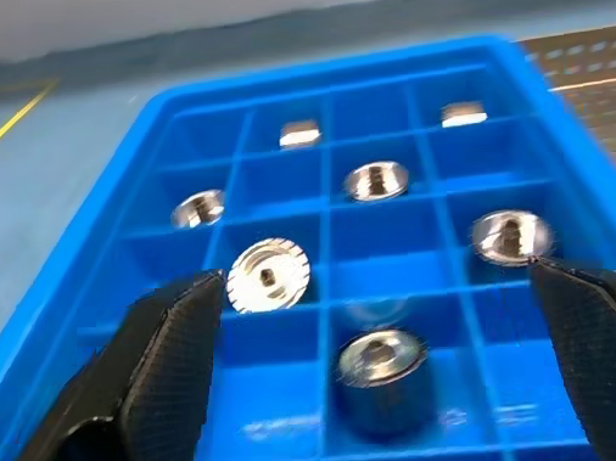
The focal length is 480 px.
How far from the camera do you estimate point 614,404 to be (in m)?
0.07

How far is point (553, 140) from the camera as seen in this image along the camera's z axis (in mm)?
204

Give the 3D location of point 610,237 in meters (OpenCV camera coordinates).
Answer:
(0.106, 0.003, 0.161)

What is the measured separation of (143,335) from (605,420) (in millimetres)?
74

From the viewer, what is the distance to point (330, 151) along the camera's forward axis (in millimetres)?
261

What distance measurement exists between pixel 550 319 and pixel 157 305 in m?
0.07

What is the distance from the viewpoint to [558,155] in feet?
0.66

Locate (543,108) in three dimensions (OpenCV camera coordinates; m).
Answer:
(0.112, -0.058, 0.218)

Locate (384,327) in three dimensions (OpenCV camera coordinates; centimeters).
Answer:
(3.2, 4.0, 19.6)

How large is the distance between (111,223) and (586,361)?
0.682 feet

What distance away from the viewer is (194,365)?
8.4 cm

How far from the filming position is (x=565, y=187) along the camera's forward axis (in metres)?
0.20

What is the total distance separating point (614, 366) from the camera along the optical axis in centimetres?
7.1

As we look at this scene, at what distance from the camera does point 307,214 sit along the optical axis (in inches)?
9.21

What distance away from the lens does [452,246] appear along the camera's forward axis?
0.21 meters

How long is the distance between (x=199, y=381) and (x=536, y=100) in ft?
0.69

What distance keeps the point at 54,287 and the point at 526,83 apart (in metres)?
0.23
